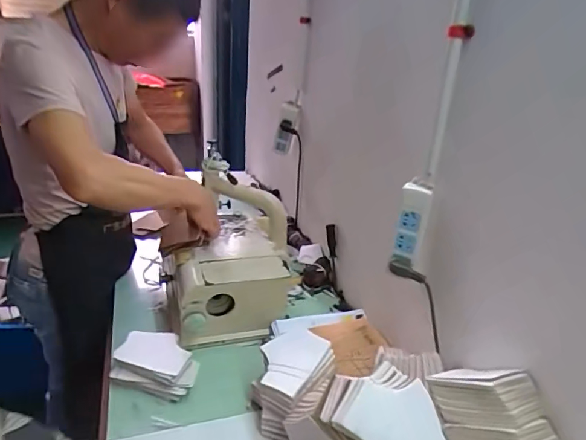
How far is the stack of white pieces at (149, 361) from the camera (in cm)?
79.7
